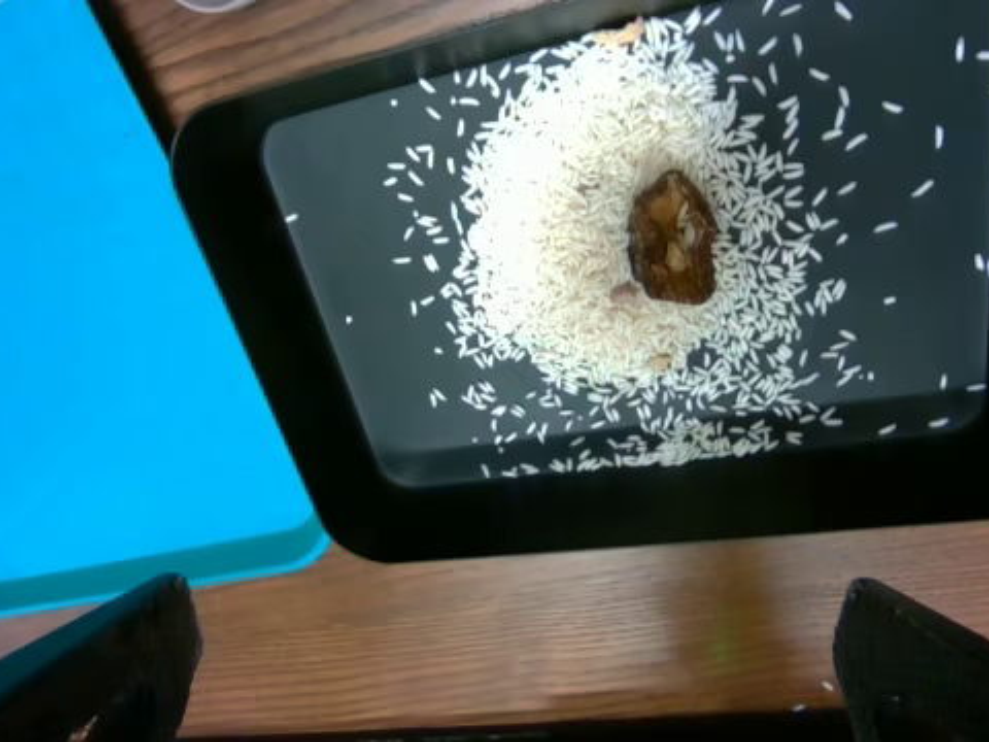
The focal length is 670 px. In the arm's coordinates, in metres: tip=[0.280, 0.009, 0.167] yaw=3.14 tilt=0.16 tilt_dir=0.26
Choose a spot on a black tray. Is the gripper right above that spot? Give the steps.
Black tray: at (979, 470)
Going straight down, the gripper lands at: (586, 256)
Error right in the image ≈ 0.146 m
Error up in the image ≈ -0.068 m
Image right, in the arm's axes = (cos(yaw), sin(yaw)) = (cos(3.14), sin(3.14)) = (-1.000, 0.002)
Image up, in the arm's axes = (-sin(yaw), cos(yaw)) = (-0.002, -1.000)
Move = error right * image right + error up * image up = 0.146 * (-1.000, 0.002) + (-0.068) * (-0.002, -1.000) = (-0.146, 0.068) m
New position = tip + move = (0.280, 0.009) + (-0.146, 0.068) = (0.134, 0.077) m
Distance to move = sqrt((-0.146)^2 + 0.068^2) = 0.161 m
Lined up (within 0.02 m)? 0.161 >= 0.02, so no
